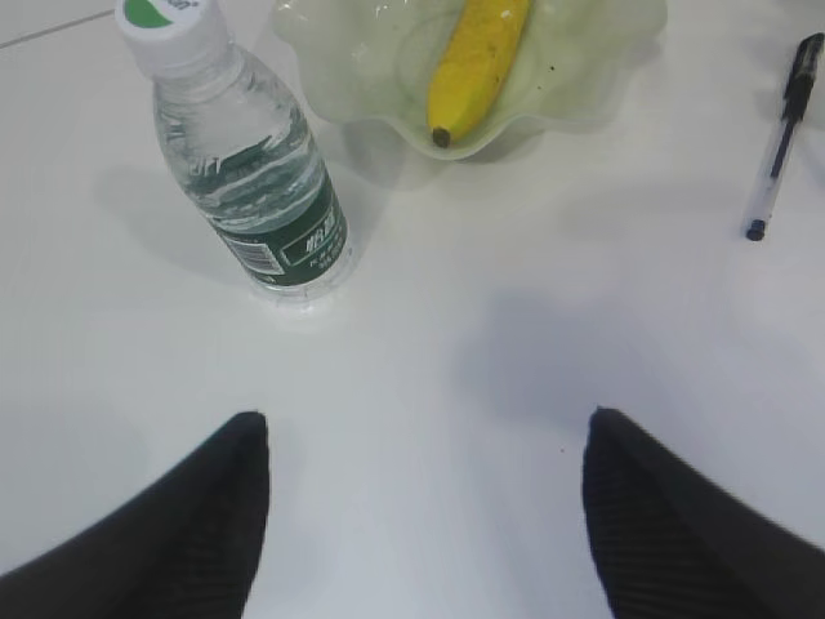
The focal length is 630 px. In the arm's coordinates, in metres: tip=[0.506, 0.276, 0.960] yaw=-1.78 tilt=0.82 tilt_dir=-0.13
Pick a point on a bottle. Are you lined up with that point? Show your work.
Bottle: at (250, 167)
Where the gripper would land if lowered vertically: (452, 535)
Gap right in the picture ≈ -0.073 m
Gap up in the picture ≈ 0.123 m
Picture right, in the arm's axes = (cos(yaw), sin(yaw)) = (cos(-1.78), sin(-1.78)) = (-0.208, -0.978)
Picture up, in the arm's axes = (-sin(yaw), cos(yaw)) = (0.978, -0.208)
Move = gap right × picture right + gap up × picture up = -0.073 × (-0.208, -0.978) + 0.123 × (0.978, -0.208) = (0.135, 0.046) m
Goal = tip + move = (0.506, 0.276) + (0.135, 0.046) = (0.641, 0.322) m
Length of the move = √(0.135² + 0.046²) = 0.143 m
Lined up (within 0.02 m)? 0.143 ≥ 0.02, so no
